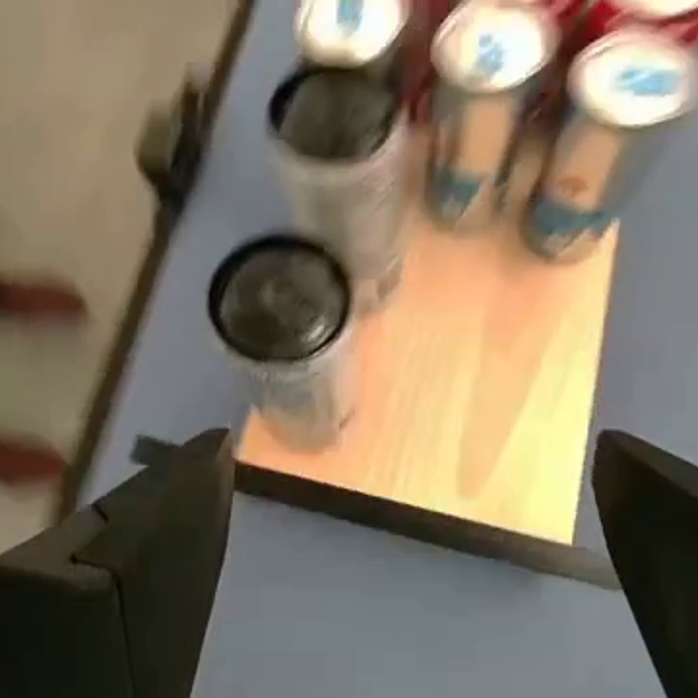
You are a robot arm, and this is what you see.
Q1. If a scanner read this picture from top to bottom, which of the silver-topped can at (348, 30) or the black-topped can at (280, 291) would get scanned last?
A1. The black-topped can.

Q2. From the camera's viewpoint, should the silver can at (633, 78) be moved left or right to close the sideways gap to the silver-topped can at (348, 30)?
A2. Left.

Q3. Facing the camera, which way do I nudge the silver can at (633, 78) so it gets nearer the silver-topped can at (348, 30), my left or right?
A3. Right.

